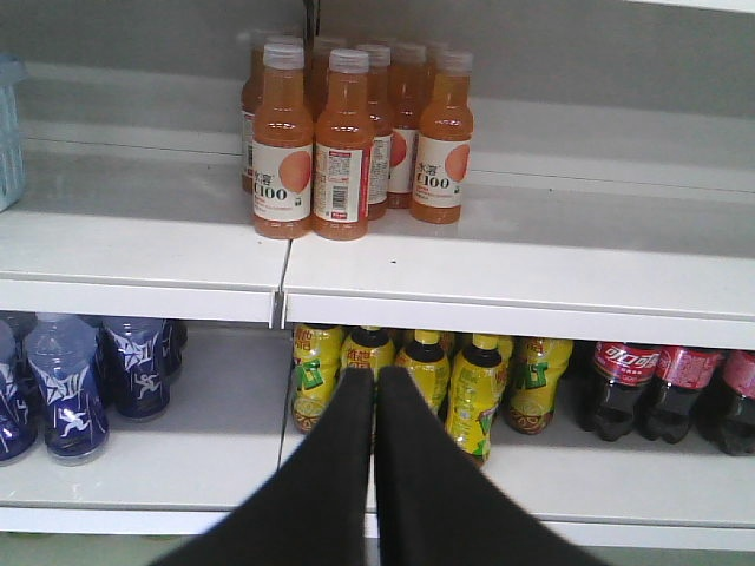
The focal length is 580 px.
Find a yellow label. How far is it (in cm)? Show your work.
Position in the image: (478, 386)
Endpoints: (449, 400), (494, 411)
Size in the image = sqrt((494 - 449)^2 + (411 - 400)^2) = 46 px
Actual size: about 5.4 cm
Depth = focal length * actual size / size in the image = 580 * 5.4 / 46 = 68.1 cm
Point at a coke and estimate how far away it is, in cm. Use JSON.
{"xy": [622, 372], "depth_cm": 77.8}
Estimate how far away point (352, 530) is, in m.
0.064
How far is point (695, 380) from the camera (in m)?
0.783
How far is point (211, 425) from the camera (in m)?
0.795
